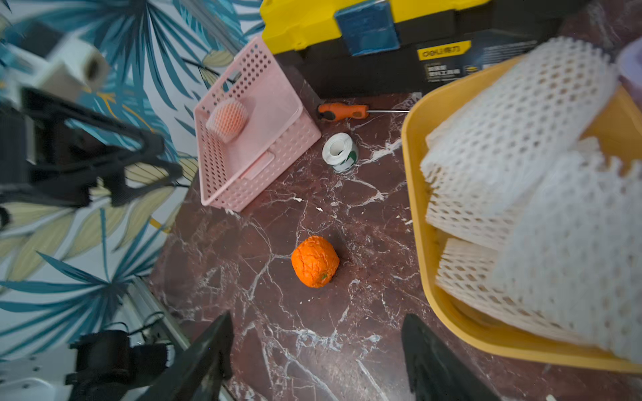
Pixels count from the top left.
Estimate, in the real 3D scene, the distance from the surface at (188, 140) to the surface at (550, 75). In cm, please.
79 cm.

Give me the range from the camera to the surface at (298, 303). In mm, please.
340 mm.

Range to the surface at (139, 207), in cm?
63 cm.

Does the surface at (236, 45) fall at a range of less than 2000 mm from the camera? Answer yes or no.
Yes.

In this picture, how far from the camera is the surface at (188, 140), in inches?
28 in.

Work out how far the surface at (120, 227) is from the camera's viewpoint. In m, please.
0.61 m.

